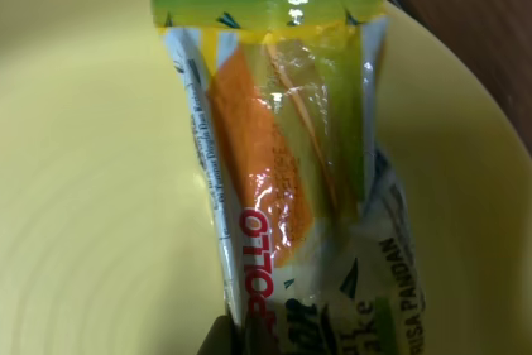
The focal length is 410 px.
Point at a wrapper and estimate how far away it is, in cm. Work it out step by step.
Location: (274, 43)
Edge pixels: (214, 214), (400, 189)
Size in pixels = √((400 - 214)² + (214 - 189)²) = 188 px
Actual size ≈ 4.9 cm
Distance = focal length · actual size / size in pixels = 410 · 4.9 / 188 = 10.7 cm
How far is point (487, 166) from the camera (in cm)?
11.0
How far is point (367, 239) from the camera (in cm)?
10.1
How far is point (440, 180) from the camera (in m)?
0.11
